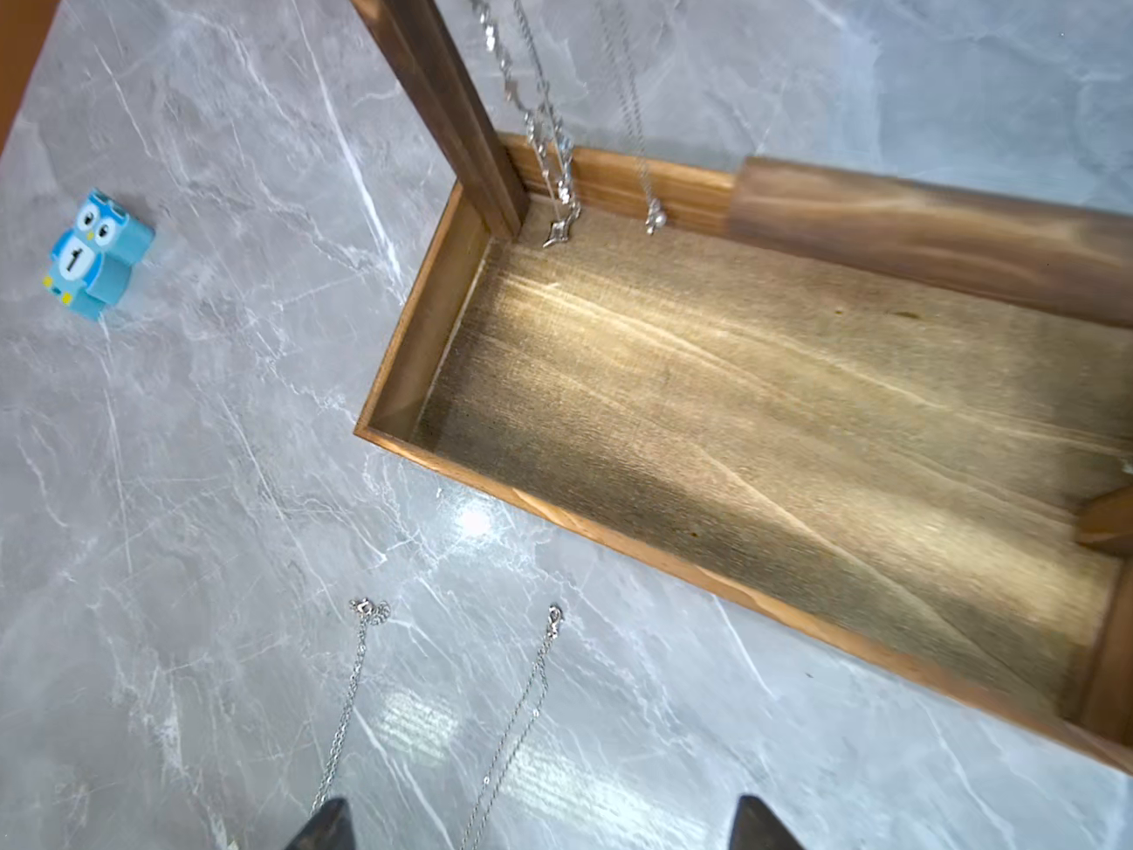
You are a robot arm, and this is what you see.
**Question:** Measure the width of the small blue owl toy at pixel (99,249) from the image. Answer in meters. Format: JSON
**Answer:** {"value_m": 0.053}

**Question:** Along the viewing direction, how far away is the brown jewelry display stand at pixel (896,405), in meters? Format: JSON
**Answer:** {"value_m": 0.238}

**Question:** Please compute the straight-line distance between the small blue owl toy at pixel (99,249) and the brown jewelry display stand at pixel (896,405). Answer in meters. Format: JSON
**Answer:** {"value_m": 0.468}

